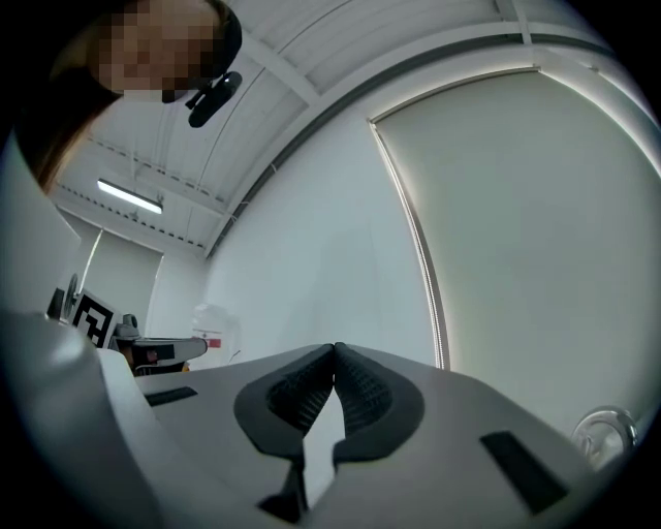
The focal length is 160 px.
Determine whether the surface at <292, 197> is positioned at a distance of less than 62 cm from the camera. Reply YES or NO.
NO
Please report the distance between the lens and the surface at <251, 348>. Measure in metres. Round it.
0.71 m
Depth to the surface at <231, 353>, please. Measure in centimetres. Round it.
88 cm
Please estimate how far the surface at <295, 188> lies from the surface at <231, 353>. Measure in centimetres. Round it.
122 cm
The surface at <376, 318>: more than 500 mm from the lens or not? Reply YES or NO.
NO
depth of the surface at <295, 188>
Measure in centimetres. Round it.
98 cm
